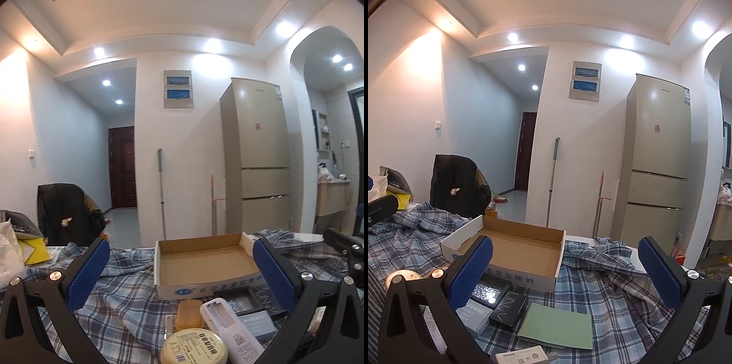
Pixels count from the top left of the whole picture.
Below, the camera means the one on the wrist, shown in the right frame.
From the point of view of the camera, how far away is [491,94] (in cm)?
286.8

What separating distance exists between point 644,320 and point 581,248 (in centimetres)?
24.3

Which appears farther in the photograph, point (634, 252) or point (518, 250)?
point (634, 252)

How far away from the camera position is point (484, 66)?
2.361 m

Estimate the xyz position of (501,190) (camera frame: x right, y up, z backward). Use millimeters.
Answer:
(-1149, -196, -3956)

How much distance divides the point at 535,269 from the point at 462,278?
0.282 metres

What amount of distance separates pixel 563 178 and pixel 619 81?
4.103 feet

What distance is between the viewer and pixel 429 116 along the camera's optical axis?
1.596 meters

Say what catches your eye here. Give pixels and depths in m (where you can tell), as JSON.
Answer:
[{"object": "partly cropped white adapter", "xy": [522, 357]}, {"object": "rumpled plaid cloth", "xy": [602, 283], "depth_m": 0.278}, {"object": "black box", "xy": [508, 309], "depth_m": 0.185}]

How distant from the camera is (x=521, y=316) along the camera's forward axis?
19.2cm

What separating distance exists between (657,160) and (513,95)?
3711mm

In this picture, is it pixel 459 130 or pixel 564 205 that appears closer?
pixel 564 205

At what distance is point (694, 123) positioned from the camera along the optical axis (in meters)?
1.243

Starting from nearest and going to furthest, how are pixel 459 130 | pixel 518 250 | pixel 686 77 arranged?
pixel 518 250 → pixel 686 77 → pixel 459 130

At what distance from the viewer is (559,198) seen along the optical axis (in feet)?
5.871

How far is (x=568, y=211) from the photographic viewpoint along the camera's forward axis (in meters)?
1.777

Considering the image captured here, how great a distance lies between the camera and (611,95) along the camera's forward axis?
158.9 centimetres

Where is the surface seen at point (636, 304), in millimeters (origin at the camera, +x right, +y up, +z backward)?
(139, -203, -205)
